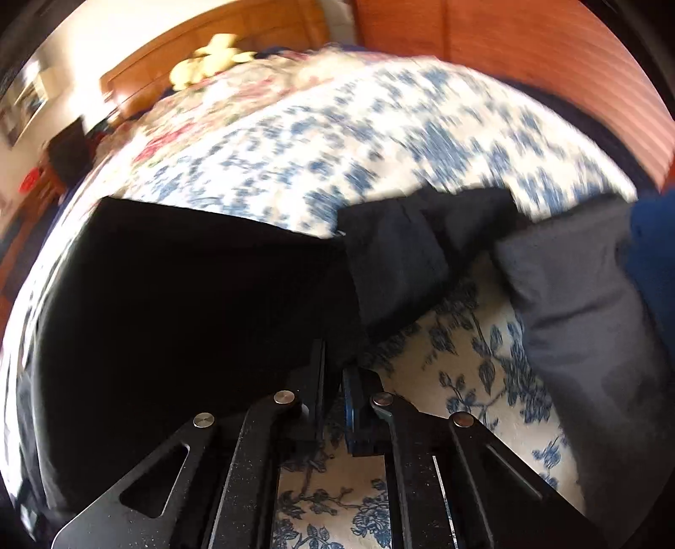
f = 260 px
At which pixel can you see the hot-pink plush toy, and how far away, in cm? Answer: I can't find the hot-pink plush toy in this picture.
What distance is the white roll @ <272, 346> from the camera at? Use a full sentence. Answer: I don't see the white roll anywhere in the frame.
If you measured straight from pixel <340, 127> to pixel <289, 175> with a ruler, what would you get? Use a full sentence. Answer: From pixel <340, 127> to pixel <289, 175> it is 11.2 centimetres.
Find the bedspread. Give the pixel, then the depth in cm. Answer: <460, 359>, 12.7 centimetres
